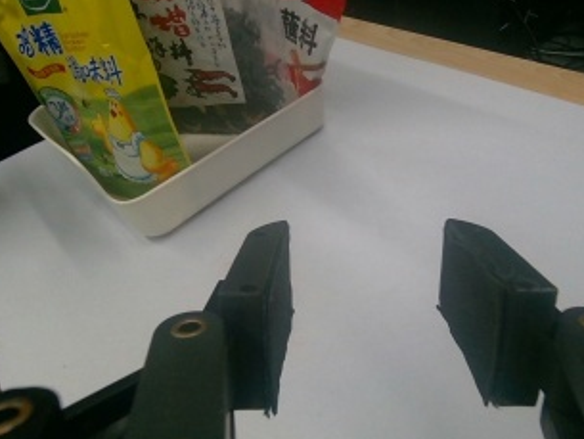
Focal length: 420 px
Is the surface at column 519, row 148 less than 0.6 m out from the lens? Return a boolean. true
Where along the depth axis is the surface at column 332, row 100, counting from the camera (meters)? Roughly 0.462 m from the viewpoint.
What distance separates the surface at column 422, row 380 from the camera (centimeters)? That's 22.9 cm.
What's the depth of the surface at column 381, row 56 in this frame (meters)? Roughly 0.513 m from the viewpoint.
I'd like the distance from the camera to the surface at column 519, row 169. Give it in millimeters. Close to 328 mm.
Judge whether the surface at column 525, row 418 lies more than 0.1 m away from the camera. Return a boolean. true
